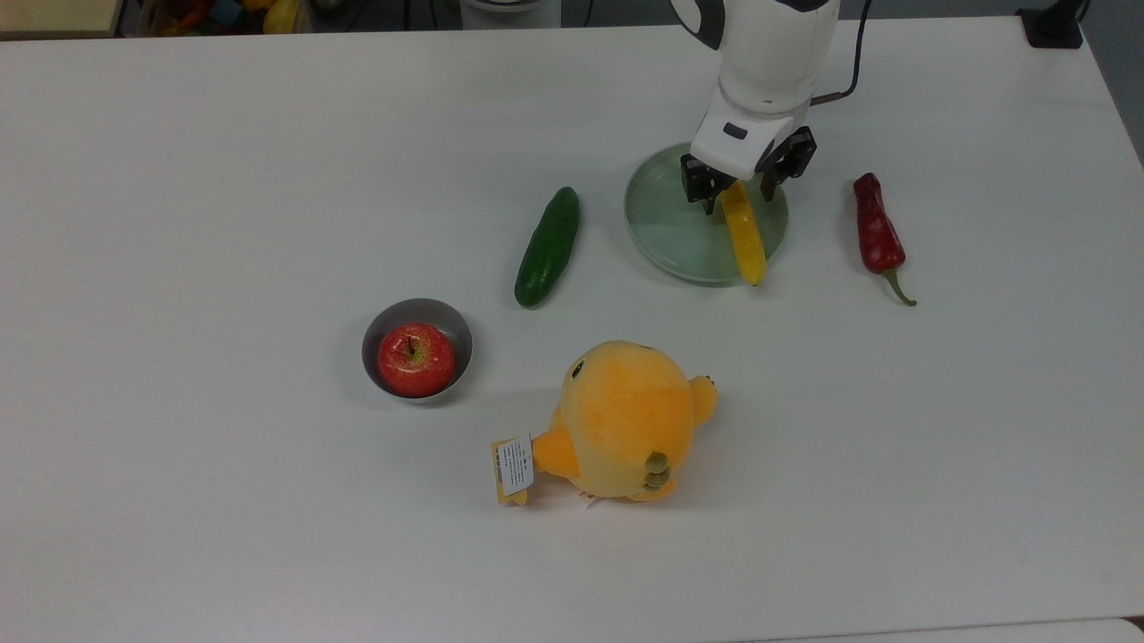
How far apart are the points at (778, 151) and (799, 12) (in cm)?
19.4
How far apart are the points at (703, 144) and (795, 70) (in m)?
0.105
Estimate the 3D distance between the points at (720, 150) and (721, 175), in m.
0.152
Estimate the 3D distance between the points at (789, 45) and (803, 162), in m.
0.250
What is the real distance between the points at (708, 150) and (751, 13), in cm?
13.5
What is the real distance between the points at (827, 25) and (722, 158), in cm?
14.3
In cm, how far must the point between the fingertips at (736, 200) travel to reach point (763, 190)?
3.2
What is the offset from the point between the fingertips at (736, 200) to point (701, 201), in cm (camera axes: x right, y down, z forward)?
-4.6, 0.4, -2.2
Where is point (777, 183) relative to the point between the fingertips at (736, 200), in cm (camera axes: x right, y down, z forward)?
3.7, -1.3, -3.9
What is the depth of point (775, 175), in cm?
87.0
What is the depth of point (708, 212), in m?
0.924
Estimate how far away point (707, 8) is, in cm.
67.2
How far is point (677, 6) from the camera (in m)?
0.715
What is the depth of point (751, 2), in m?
0.621
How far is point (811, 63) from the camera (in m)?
0.663
